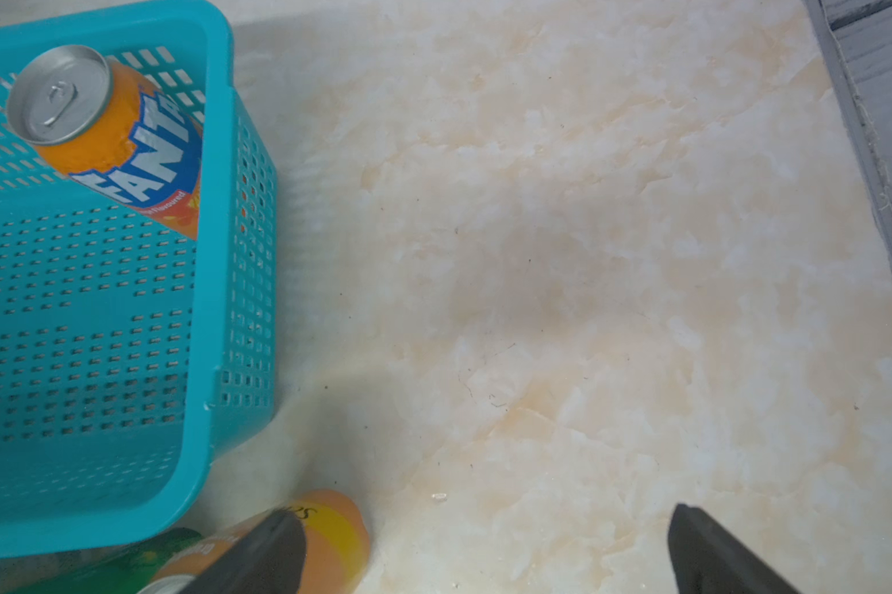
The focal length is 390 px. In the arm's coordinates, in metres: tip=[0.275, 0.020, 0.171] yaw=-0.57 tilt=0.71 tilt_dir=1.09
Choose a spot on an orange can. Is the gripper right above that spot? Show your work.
Orange can: at (99, 121)
Spot straight below the gripper: (510, 441)
Gap right in the picture: about -0.197 m
Gap up in the picture: about 0.148 m
Picture right, in the arm's axes = (cos(yaw), sin(yaw)) = (cos(-0.57), sin(-0.57)) = (0.842, -0.540)
Picture up, in the arm's axes = (-sin(yaw), cos(yaw)) = (0.540, 0.842)
Move = gap right * picture right + gap up * picture up = -0.197 * (0.842, -0.540) + 0.148 * (0.540, 0.842) = (-0.086, 0.231) m
Goal = tip + move = (0.275, 0.020) + (-0.086, 0.231) = (0.189, 0.251) m
Length of the move = sqrt((-0.086)^2 + 0.231^2) = 0.246 m
Lined up (within 0.02 m)? 0.246 >= 0.02, so no
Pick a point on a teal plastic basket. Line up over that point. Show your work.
Teal plastic basket: at (110, 322)
Spot straight below the gripper: (510, 441)
Gap right in the picture: about -0.302 m
Gap up in the picture: about 0.076 m
Picture right, in the arm's axes = (cos(yaw), sin(yaw)) = (cos(-0.57), sin(-0.57)) = (0.842, -0.540)
Picture up, in the arm's axes = (-sin(yaw), cos(yaw)) = (0.540, 0.842)
Move = gap right * picture right + gap up * picture up = -0.302 * (0.842, -0.540) + 0.076 * (0.540, 0.842) = (-0.213, 0.227) m
Goal = tip + move = (0.275, 0.020) + (-0.213, 0.227) = (0.062, 0.247) m
Length of the move = sqrt((-0.213)^2 + 0.227^2) = 0.311 m
Lined up to begin with (within 0.02 m)? 0.311 >= 0.02, so no
